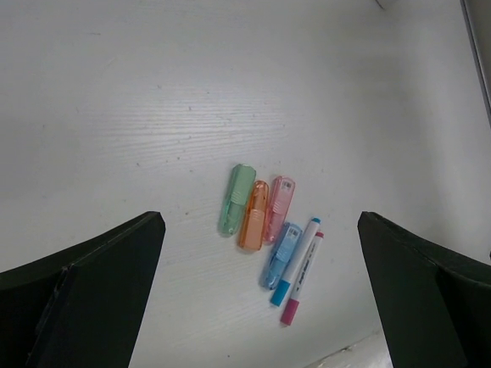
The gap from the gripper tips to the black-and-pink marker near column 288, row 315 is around 29 cm.
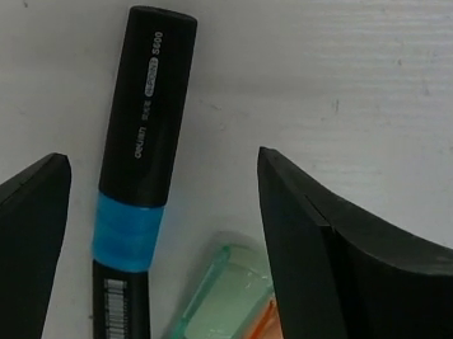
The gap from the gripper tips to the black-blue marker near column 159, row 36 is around 4 cm.
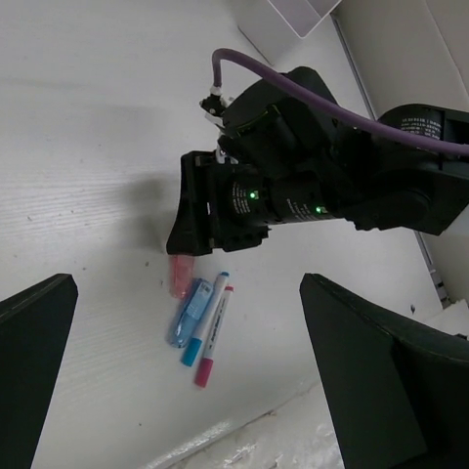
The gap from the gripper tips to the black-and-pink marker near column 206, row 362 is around 30 cm.
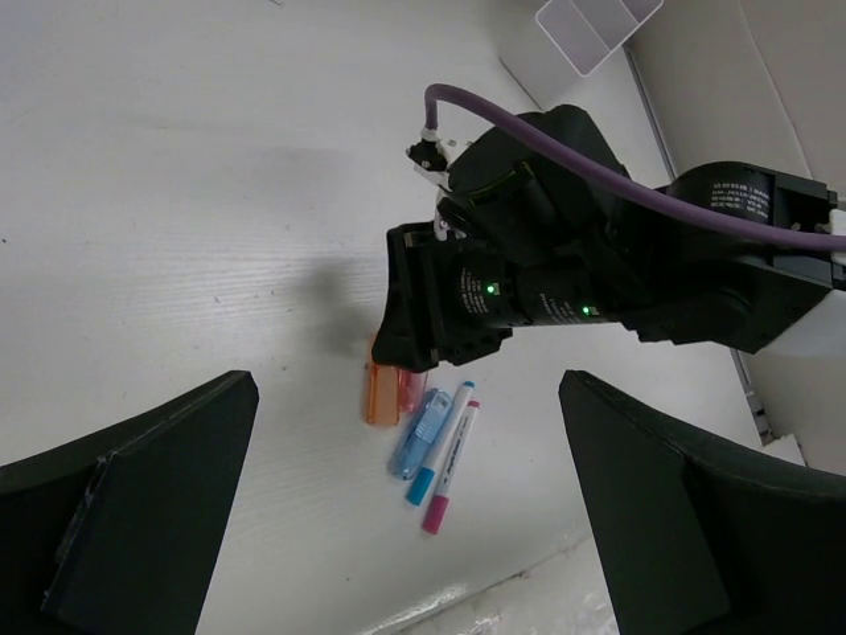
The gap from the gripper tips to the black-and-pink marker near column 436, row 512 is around 31 cm.
